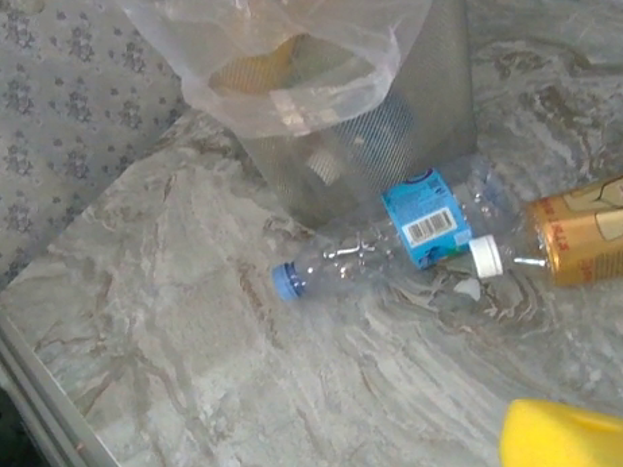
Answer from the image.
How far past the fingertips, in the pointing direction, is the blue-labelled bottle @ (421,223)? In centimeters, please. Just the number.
29.7
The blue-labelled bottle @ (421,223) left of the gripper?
nope
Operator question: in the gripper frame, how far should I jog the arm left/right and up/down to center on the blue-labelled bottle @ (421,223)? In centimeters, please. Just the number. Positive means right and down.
(14.2, 9.5)
